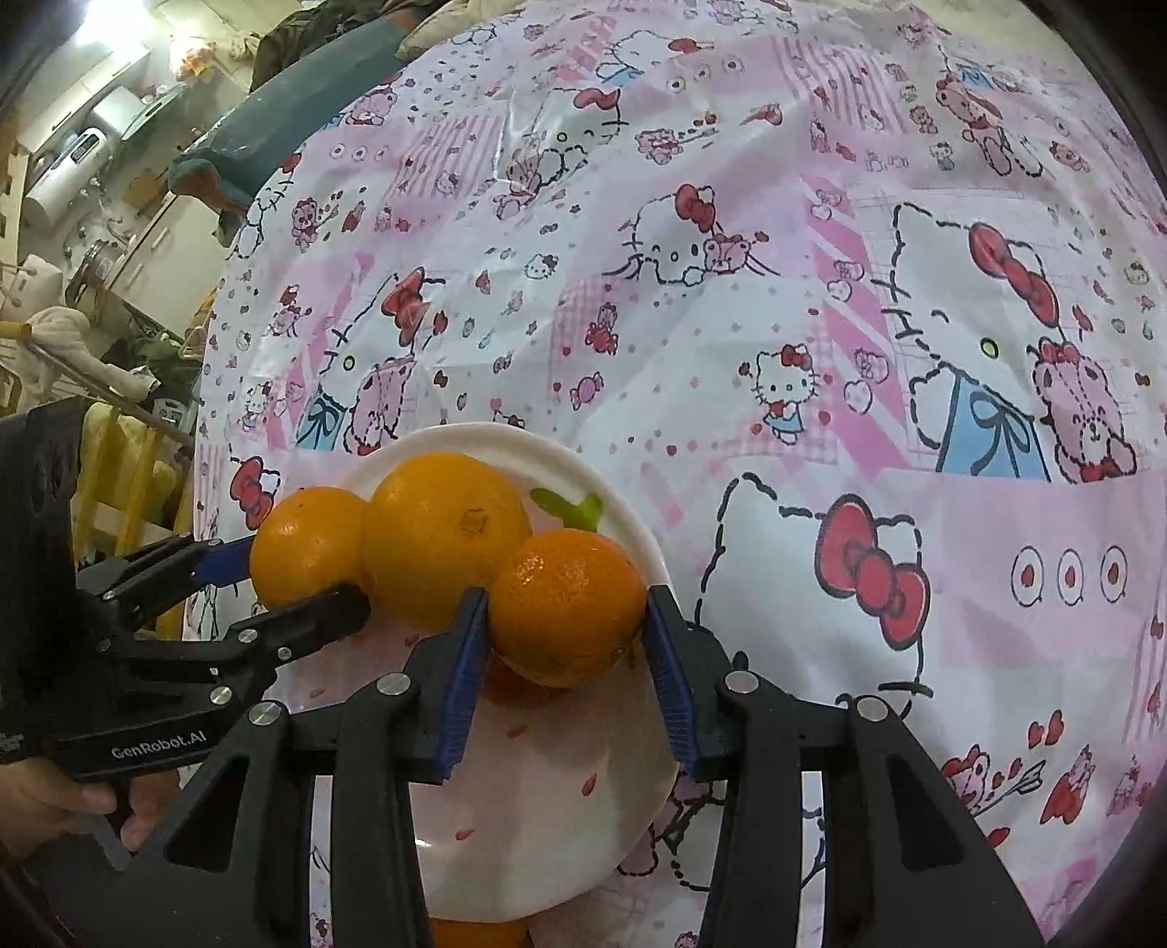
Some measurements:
Judged by distance to the camera, the tangerine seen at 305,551 versus the orange seen at 565,610 is farther.
If the tangerine were picked up and set down at the orange seen at 565,610, it would have traveled across the image to the right.
The plate seen at 553,795 is placed, relative to the tangerine, to the right in this shot.
The way the tangerine must go, vertically in the frame, to land at the plate seen at 553,795 is down.
